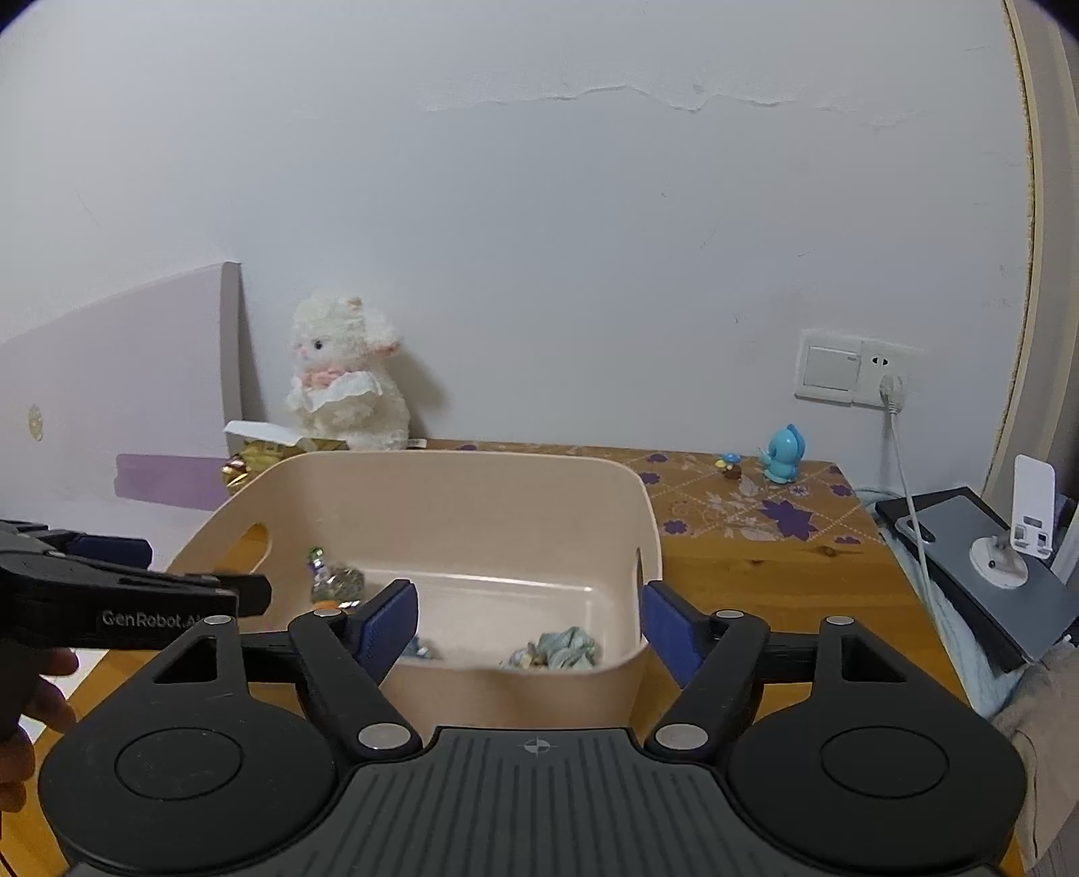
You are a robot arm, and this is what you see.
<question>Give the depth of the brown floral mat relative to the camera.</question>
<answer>545 millimeters</answer>
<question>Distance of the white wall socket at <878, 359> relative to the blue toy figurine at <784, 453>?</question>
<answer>199 millimeters</answer>
